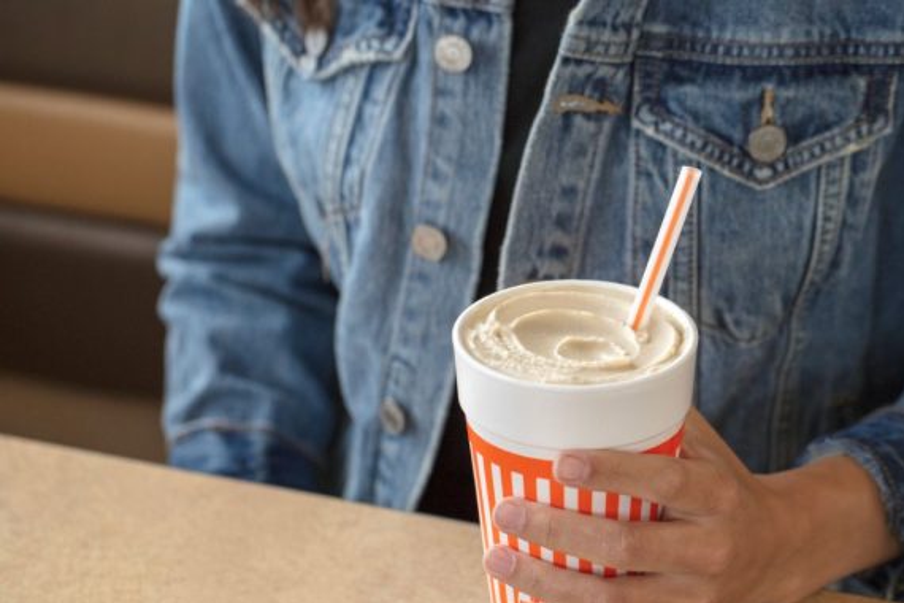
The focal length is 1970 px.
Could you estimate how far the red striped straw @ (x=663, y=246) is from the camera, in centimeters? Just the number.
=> 83.8
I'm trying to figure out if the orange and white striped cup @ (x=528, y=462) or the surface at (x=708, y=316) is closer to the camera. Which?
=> orange and white striped cup @ (x=528, y=462)
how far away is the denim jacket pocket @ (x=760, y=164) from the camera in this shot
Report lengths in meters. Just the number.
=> 1.056
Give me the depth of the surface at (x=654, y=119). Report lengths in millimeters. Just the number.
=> 1059
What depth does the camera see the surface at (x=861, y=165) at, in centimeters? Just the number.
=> 105.8
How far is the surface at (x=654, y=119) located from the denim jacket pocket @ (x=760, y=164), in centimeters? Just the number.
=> 6.2
